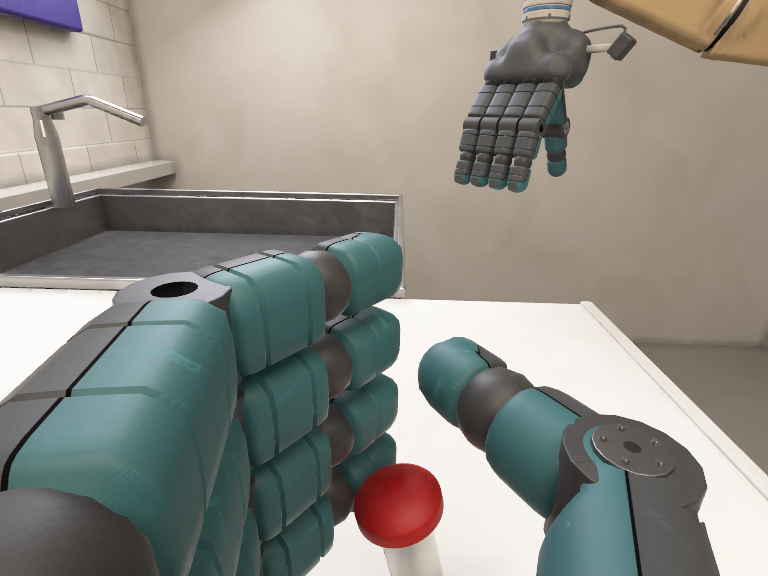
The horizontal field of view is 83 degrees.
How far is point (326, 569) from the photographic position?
0.256 meters

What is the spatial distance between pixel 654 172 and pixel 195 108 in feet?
7.141

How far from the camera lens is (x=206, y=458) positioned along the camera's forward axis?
69 mm

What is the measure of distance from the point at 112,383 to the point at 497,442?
0.333 ft

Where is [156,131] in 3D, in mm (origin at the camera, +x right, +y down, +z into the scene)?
(-1082, -744, 2068)

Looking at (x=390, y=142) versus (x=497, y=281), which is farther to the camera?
(x=497, y=281)

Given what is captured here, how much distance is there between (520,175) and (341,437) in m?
0.473

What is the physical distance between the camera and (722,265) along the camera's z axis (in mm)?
2214

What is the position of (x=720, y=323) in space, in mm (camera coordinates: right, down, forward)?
(1806, 191, 2333)

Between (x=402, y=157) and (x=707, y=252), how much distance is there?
1609 millimetres

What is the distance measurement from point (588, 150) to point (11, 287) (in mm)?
2146

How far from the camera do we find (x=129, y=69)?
190.4 centimetres

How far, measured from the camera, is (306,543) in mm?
142

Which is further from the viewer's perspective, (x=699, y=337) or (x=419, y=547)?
(x=699, y=337)

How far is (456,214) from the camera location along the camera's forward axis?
2.165 m

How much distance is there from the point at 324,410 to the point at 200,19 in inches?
89.21

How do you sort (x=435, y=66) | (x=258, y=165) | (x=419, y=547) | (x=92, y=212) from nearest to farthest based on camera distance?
(x=419, y=547) → (x=92, y=212) → (x=435, y=66) → (x=258, y=165)

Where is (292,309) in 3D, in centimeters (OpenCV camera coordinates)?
(-2.3, 0.5, 11.1)

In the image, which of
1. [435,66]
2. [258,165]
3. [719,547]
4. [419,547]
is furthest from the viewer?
[258,165]

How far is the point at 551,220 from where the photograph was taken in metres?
2.159

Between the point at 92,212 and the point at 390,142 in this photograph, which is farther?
the point at 390,142

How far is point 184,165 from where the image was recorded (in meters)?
2.122

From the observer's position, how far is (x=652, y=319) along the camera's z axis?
233.8cm
